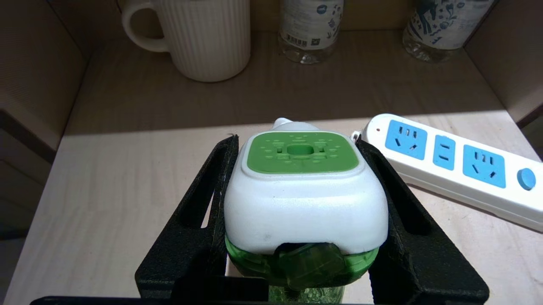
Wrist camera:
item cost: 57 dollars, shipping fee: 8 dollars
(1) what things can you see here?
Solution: a mug, two bottles, a power strip, a white and green object and a black gripper
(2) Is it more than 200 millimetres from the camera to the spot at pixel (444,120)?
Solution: Yes.
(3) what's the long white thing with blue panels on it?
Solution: a power strip
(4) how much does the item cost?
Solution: 57 dollars
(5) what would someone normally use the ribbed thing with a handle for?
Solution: it's for drinking hot drinks like coffee or tea.
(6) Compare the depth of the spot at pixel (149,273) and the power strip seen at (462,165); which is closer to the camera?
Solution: The spot at pixel (149,273).
